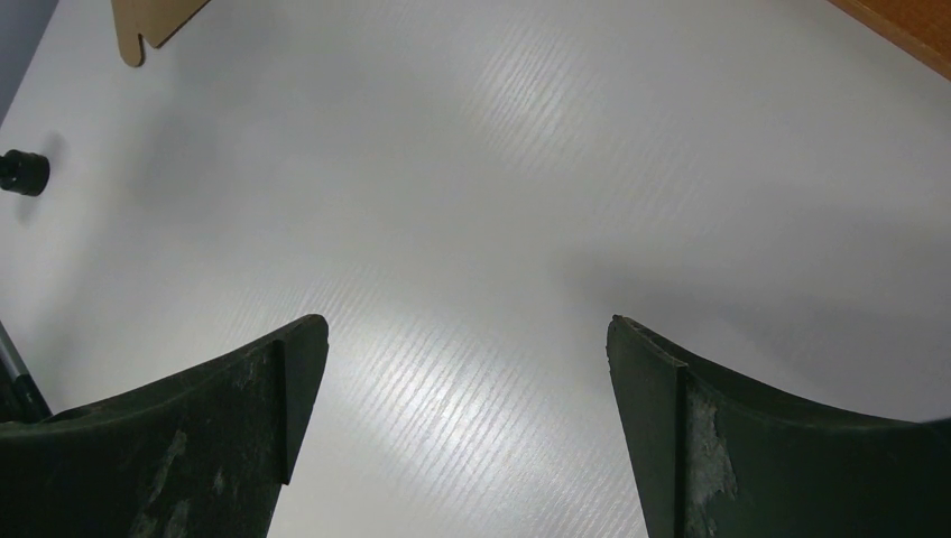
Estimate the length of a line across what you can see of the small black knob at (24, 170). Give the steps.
Real span ≈ 3.8 cm
Endpoints: (20, 194), (27, 153)
Span in pixels = √((27 - 20)² + (194 - 153)²) = 42 px
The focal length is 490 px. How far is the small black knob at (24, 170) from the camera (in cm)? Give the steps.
Depth = focal length × real span / span in pixels = 490 × 3.8 / 42 = 44.3 cm
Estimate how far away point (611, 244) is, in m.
0.226
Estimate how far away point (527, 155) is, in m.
0.249
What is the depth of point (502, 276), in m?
0.246
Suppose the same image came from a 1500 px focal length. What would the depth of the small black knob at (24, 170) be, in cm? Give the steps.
Depth = focal length × real span / span in pixels = 1500 × 3.8 / 42 = 135.7 cm
